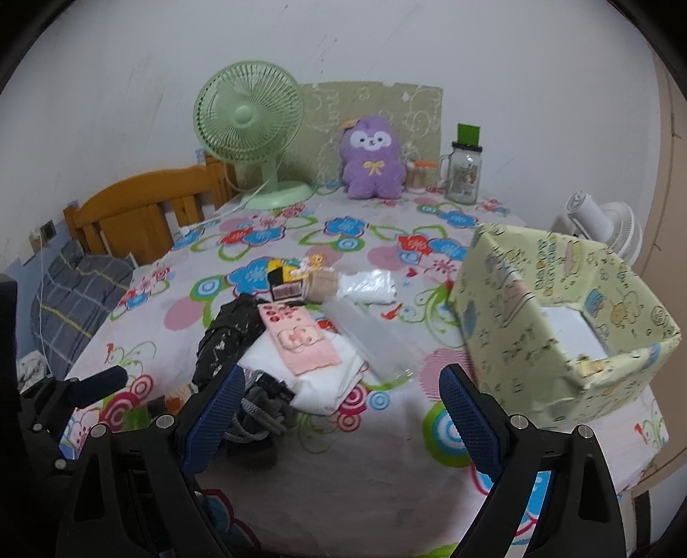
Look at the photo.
(1) The surface at column 515, row 329 and the surface at column 414, row 428: which is further from the camera?
A: the surface at column 515, row 329
B: the surface at column 414, row 428
Solution: B
(2) What's the camera depth reading for the surface at column 251, row 459?
Solution: 5 in
(3) Okay, the surface at column 552, row 420 versus the surface at column 180, row 331: which one's closer to the camera?
A: the surface at column 180, row 331
B: the surface at column 552, row 420
Solution: B
(4) Which is closer to the camera if you compare the surface at column 133, row 217 and the surface at column 450, row 262?
A: the surface at column 133, row 217
B: the surface at column 450, row 262
Solution: B
